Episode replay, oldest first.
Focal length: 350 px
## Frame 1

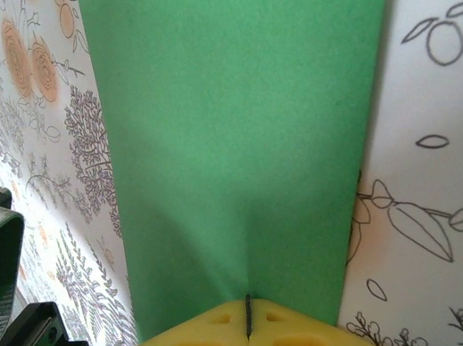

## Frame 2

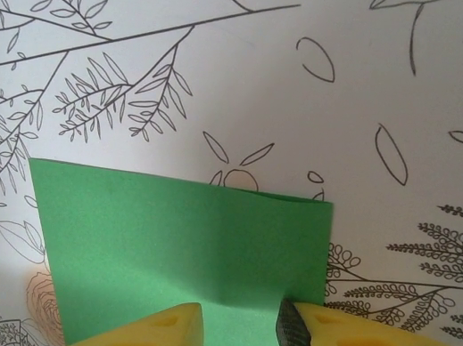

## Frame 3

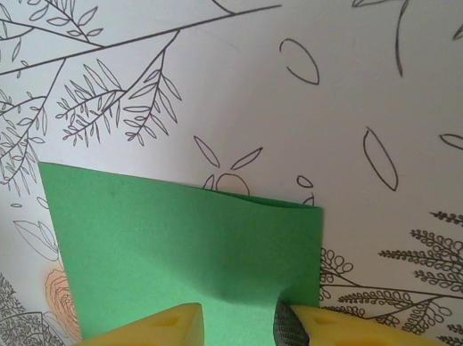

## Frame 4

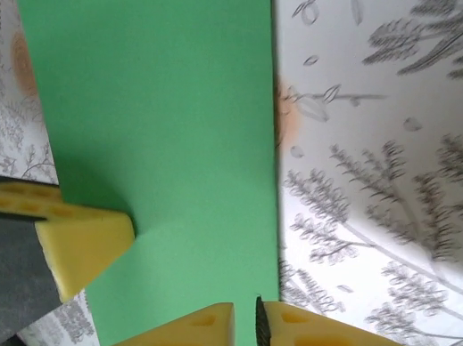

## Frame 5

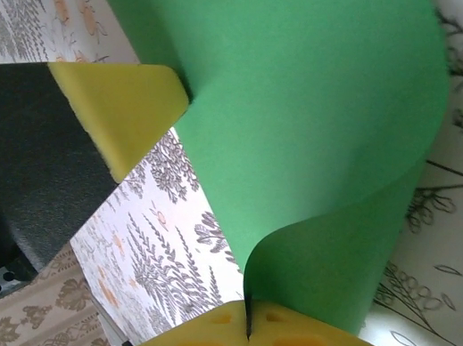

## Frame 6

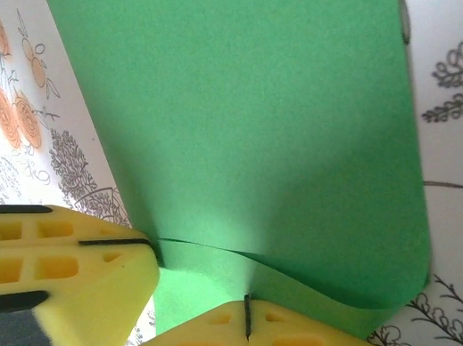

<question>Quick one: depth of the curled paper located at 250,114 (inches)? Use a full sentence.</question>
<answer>Measured from the camera, the curled paper located at 250,114 is 2.8 inches away.</answer>
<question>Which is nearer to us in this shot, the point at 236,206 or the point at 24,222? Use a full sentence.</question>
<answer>Of the two, the point at 236,206 and the point at 24,222, the one nearest the camera is the point at 236,206.</answer>
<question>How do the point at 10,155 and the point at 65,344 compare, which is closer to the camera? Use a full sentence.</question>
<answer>Depth-wise, of the point at 10,155 and the point at 65,344, the nearer is the point at 65,344.</answer>
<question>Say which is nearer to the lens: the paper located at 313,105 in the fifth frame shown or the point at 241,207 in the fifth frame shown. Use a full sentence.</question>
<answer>Between the paper located at 313,105 in the fifth frame shown and the point at 241,207 in the fifth frame shown, the one closer to the camera is the paper located at 313,105 in the fifth frame shown.</answer>
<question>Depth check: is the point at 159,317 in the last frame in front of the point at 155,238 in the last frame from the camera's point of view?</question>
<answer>No</answer>
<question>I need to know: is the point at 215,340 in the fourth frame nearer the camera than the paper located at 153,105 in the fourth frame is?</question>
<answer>Yes</answer>
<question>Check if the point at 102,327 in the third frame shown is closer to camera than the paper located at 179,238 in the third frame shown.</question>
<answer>No</answer>
